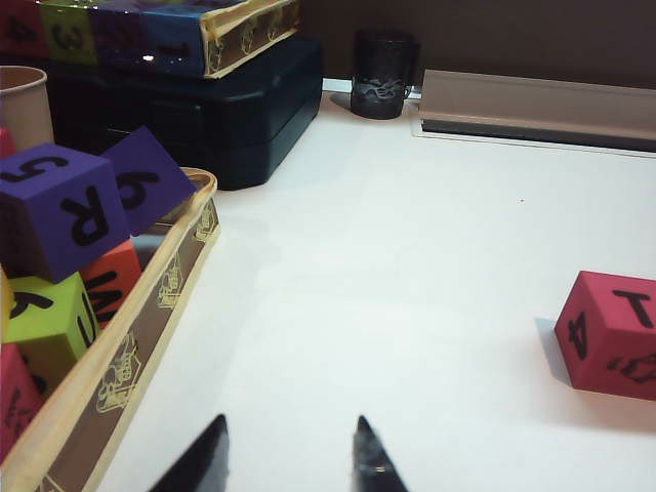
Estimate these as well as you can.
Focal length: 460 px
Q: depth of the surface at <361, 73>
Roughly is fine.
A: 0.62 m.
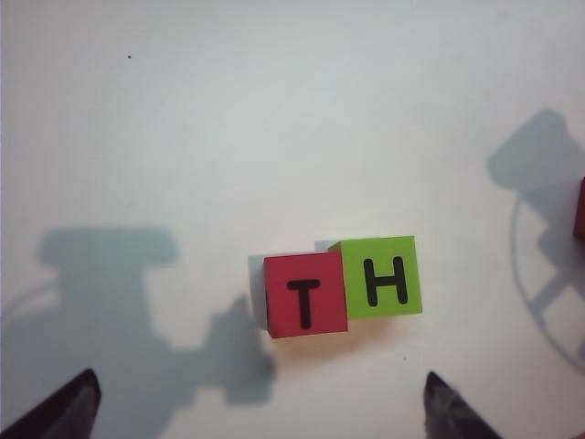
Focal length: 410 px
Q: depth of the surface at <467, 250>
Roughly is fine.
A: 0.33 m.
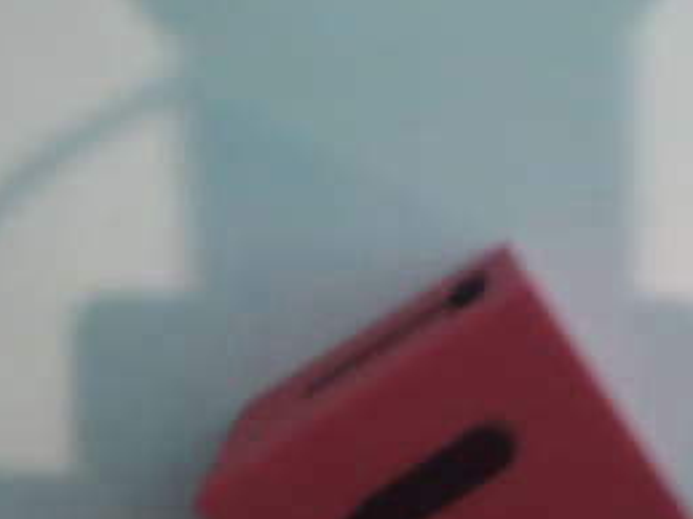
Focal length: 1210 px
Q: depth of the surface at <25, 255>
Roughly is fine.
A: 0.21 m.
